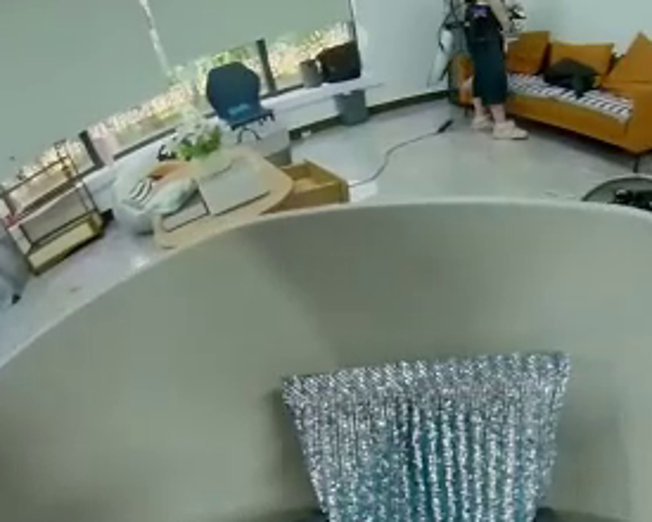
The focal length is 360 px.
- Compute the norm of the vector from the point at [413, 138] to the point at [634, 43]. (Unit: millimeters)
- 1751 millimeters
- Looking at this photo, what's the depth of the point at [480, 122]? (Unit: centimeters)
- 264.8 centimeters
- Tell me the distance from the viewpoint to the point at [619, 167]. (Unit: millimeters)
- 1782 millimeters
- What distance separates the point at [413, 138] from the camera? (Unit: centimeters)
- 276.9 centimeters
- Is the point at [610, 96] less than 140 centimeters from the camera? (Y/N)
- N
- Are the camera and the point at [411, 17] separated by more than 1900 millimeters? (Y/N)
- Y
